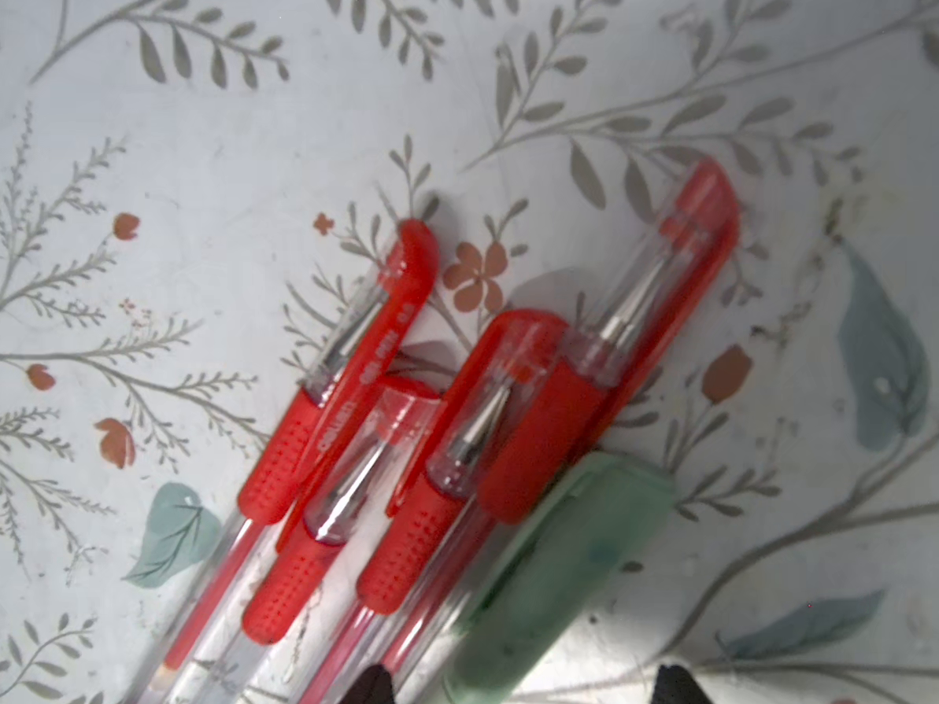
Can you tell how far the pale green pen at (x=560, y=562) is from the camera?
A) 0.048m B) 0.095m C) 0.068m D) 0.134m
B
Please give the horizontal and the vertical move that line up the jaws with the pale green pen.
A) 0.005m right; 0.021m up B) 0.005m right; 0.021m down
A
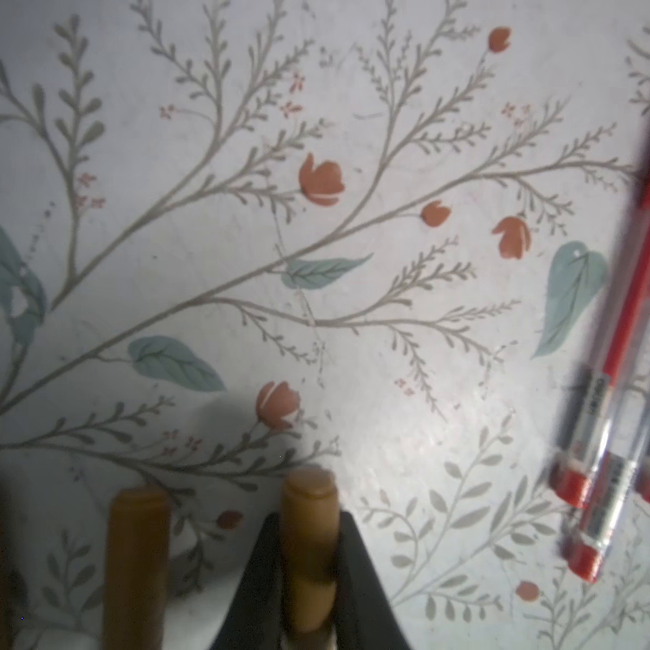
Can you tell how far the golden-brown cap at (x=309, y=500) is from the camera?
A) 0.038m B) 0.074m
B
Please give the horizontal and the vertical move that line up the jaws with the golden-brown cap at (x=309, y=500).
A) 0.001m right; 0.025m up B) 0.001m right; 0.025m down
A
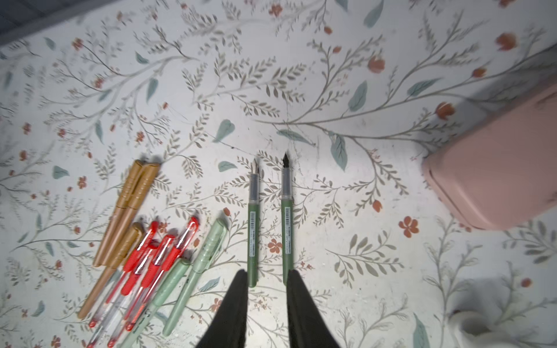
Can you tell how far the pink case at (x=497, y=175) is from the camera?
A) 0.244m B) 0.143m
B
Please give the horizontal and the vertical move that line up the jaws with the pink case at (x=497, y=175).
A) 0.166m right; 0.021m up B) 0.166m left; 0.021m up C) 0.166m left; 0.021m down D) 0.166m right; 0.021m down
A
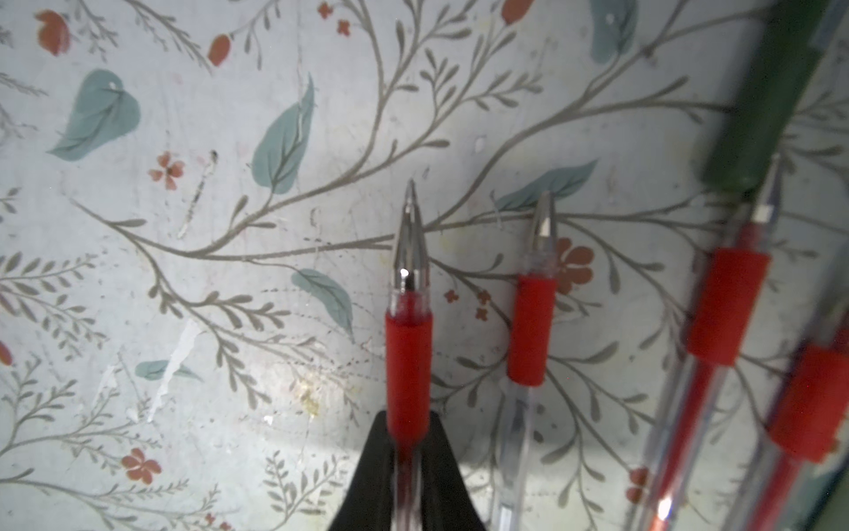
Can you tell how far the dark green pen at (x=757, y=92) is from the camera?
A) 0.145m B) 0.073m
B
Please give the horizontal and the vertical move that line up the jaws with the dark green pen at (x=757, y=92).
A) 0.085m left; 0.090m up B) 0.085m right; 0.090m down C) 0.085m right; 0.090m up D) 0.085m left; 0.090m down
C
